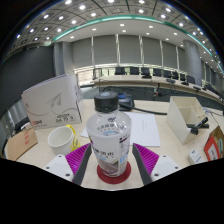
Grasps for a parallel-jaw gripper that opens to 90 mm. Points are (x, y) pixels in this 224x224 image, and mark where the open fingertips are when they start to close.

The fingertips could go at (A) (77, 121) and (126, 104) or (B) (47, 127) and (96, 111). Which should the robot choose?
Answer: A

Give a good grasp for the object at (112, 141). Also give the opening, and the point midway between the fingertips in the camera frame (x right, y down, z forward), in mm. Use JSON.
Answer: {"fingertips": [[84, 131], [132, 107]], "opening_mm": 83, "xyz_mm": [0, 8, 115]}

